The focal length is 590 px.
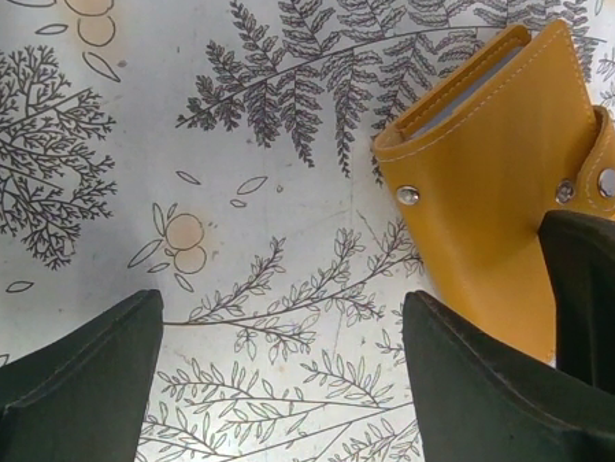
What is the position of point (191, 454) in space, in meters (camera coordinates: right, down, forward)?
(-0.033, 0.064, 0.167)

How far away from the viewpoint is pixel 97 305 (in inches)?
5.65

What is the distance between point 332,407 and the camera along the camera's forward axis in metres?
0.19

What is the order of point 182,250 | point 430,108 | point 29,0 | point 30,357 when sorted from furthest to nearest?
point 430,108
point 182,250
point 29,0
point 30,357

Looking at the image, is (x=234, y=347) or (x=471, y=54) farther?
(x=471, y=54)

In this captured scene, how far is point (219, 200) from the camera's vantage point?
15.4cm

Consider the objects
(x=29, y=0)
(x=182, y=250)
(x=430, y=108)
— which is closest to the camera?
(x=29, y=0)

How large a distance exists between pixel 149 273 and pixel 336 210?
0.186 ft

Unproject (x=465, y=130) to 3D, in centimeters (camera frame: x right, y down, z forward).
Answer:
(4.4, -2.8, 16.8)

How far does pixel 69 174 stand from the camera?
0.13m

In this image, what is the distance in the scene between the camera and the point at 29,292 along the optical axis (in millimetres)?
134

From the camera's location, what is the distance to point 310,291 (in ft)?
0.57

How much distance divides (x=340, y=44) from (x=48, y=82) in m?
0.08

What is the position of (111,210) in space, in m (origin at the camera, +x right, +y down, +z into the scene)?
(-0.047, -0.005, 0.140)

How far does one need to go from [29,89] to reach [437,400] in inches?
4.23

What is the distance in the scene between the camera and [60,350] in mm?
100

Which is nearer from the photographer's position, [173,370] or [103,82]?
[103,82]

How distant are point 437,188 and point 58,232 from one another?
10.2cm

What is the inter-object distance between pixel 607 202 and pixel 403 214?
7.3cm

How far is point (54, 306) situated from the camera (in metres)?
0.14

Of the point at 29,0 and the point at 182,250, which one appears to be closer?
the point at 29,0

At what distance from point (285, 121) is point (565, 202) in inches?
3.87

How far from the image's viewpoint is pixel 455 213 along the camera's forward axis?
0.17 meters
